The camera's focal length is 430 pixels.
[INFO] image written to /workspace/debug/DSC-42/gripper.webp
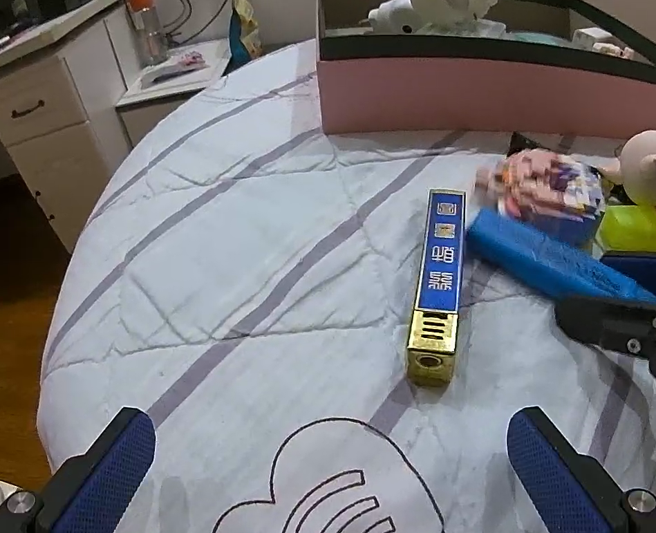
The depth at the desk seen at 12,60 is 28 inches.
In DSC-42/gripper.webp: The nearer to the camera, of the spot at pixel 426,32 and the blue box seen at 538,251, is the blue box seen at 538,251.
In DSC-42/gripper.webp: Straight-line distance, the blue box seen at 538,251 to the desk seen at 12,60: 43 inches.
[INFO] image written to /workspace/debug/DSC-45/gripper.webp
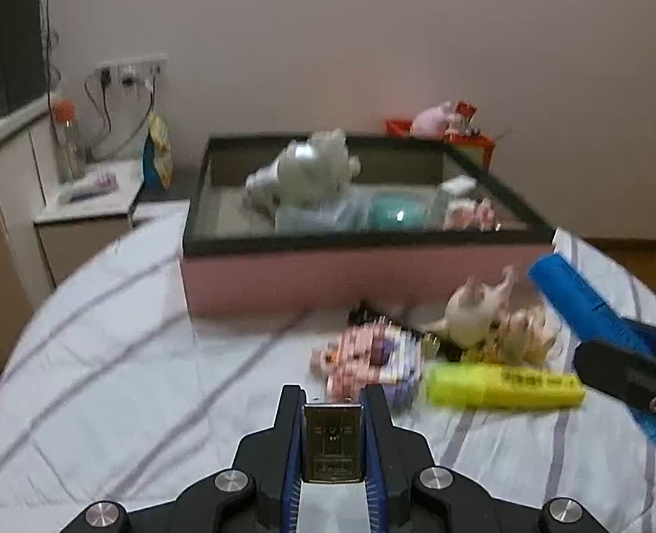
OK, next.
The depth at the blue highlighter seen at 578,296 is 5 inches.
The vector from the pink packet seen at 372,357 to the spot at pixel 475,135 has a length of 52 inches.
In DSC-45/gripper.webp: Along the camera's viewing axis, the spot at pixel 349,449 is 4 inches out.
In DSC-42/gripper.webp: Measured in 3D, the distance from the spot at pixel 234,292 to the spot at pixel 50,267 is 55 inches.
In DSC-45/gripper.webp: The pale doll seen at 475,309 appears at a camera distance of 10 inches.
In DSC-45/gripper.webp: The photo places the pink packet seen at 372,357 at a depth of 9 inches.
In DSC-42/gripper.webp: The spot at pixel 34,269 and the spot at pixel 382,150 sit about 58 inches from each other.
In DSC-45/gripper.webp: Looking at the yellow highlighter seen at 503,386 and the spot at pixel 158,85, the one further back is the spot at pixel 158,85.
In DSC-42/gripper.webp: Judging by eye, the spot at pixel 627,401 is 5 inches from the camera.
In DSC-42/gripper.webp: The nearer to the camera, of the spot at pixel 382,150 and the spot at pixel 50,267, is the spot at pixel 382,150.
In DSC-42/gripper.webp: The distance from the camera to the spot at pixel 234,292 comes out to 6 inches.
